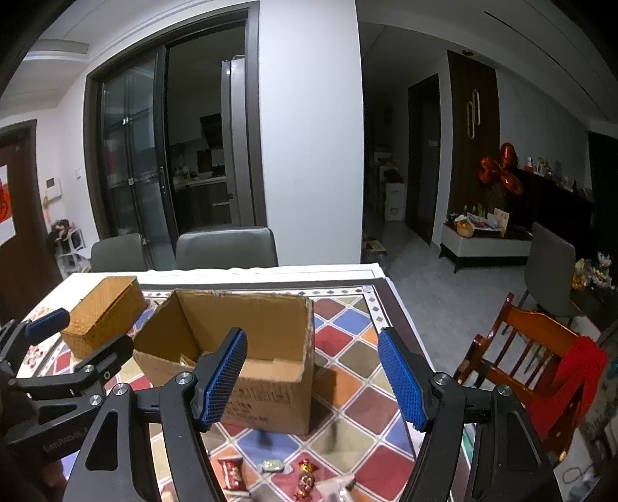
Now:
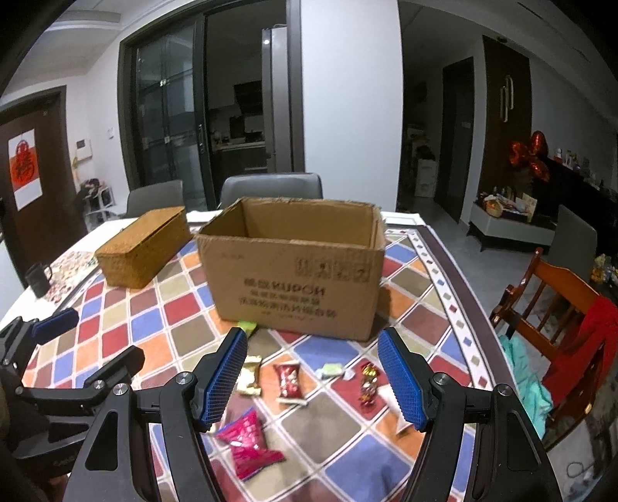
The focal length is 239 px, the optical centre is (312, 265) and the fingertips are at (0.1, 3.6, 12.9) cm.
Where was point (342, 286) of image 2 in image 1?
[266, 404]
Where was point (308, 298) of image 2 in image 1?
[237, 408]
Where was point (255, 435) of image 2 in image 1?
out of view
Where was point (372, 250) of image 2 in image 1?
[287, 382]
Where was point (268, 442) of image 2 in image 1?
out of view
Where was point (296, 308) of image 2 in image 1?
[230, 413]
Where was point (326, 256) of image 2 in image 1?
[241, 385]
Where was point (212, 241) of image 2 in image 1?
[142, 357]
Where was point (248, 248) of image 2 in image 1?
[172, 369]
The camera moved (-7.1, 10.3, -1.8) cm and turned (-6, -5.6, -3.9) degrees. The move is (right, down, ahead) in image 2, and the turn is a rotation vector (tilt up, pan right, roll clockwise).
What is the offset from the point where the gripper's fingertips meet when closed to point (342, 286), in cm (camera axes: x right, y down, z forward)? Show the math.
Match in image 1: (266, 404)
Lens distortion: too large to triangulate
Estimated depth ~ 26.6 cm
Right of the camera = (x - centre x) * depth / focal length = (342 - 312) * 26.6 / 239 = 3.3 cm
Down from the camera = (y - centre y) * depth / focal length = (286 - 265) * 26.6 / 239 = 2.3 cm
Offset = (right, down, depth) - fingertips = (3.3, 2.3, 26.6) - (0.1, 3.6, 12.9) = (3.2, -1.3, 13.7) cm
Between the fingers? no
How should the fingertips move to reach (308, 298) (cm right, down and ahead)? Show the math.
Match in image 1: (237, 408)
Lens distortion: too large to triangulate
Estimated depth ~ 28.7 cm
Right of the camera = (x - centre x) * depth / focal length = (308 - 312) * 28.7 / 239 = -0.5 cm
Down from the camera = (y - centre y) * depth / focal length = (298 - 265) * 28.7 / 239 = 4.0 cm
Offset = (right, down, depth) - fingertips = (-0.5, 4.0, 28.7) - (0.1, 3.6, 12.9) = (-0.6, 0.4, 15.8) cm
Between the fingers? no
